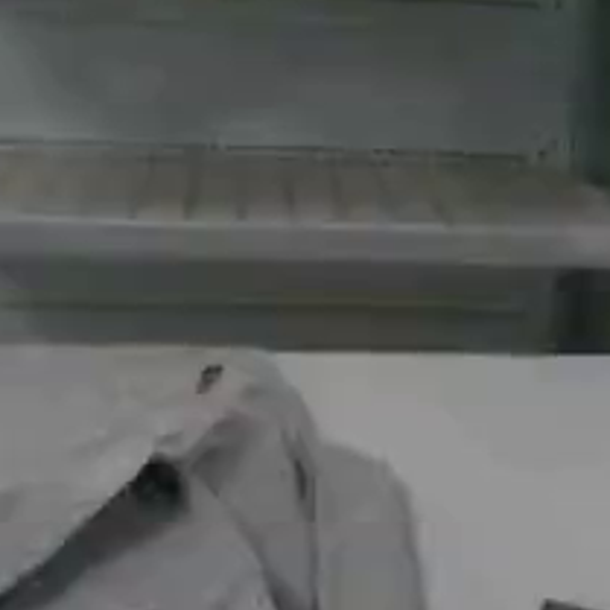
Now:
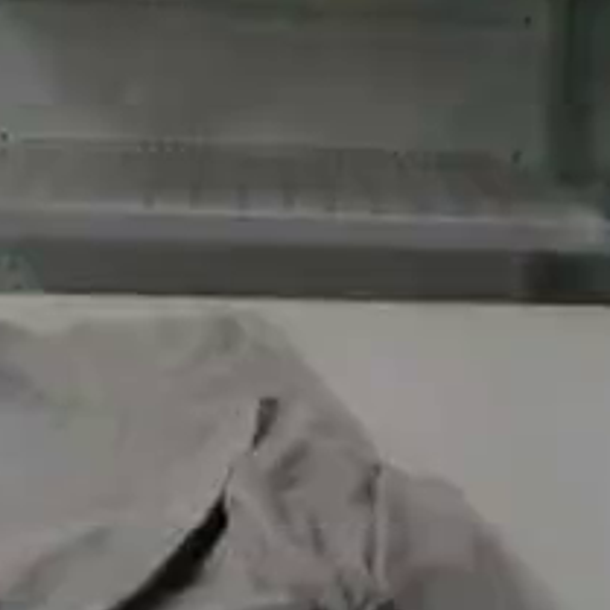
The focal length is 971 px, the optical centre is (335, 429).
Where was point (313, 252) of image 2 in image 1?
[319, 263]
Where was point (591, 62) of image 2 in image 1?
out of view
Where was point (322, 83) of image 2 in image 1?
[328, 75]
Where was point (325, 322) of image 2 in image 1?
[361, 384]
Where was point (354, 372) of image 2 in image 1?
[410, 463]
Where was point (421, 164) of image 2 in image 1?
[439, 166]
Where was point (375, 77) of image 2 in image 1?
[387, 69]
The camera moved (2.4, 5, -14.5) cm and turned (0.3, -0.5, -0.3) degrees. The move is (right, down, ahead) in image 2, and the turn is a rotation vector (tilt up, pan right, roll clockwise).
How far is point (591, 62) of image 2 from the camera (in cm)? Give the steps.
Match in image 1: out of view, so can't triangulate
Depth by eye ≈ 135.7 cm
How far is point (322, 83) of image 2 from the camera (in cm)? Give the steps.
Match in image 1: (328, 75)
Lens distortion: small
With the camera's turn undone = (328, 75) rotated by (-0.3, 0.5, 0.3) degrees = (338, 81)
Parallax in x = 338 − 322 = 16 px
Pixels from centre = 338 − 335 = 3 px
Depth = (focal length × move right − pixels from centre × move ahead) ÷ parallax = (971 × 2.4 − 3 × (-14.5)) ÷ 16 = (2330.4 − (-43.5)) ÷ 16 = 2373.9 ÷ 16 = 148.4 cm
